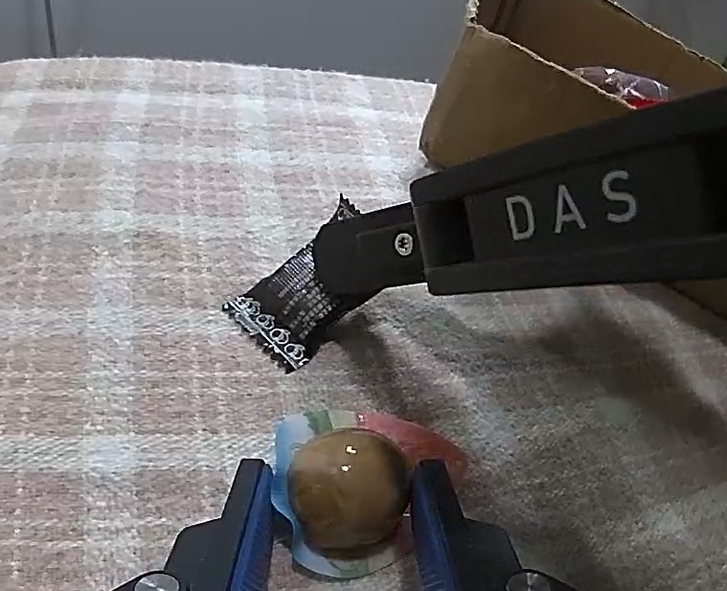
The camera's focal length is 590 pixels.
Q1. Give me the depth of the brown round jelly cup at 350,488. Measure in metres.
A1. about 0.11 metres

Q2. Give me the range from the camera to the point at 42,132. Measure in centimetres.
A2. about 19 centimetres

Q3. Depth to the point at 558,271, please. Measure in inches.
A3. about 3 inches

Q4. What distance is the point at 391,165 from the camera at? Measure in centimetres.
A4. about 23 centimetres

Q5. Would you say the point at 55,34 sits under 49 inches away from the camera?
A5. yes

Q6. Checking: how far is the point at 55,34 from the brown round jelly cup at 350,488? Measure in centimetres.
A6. about 65 centimetres

